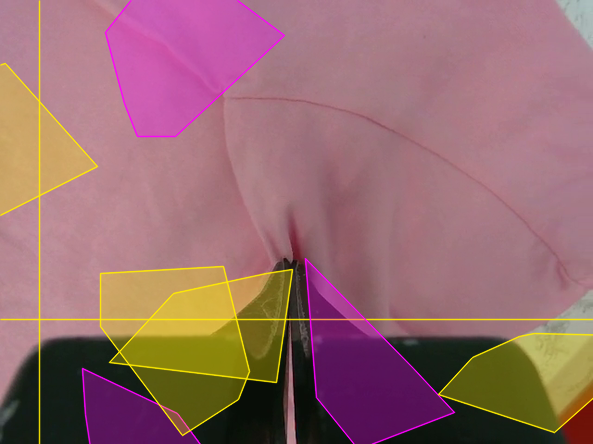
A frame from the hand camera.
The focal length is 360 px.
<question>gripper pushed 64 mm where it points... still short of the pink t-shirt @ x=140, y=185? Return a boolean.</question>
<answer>false</answer>
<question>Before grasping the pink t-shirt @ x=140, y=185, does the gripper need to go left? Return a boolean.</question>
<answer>true</answer>
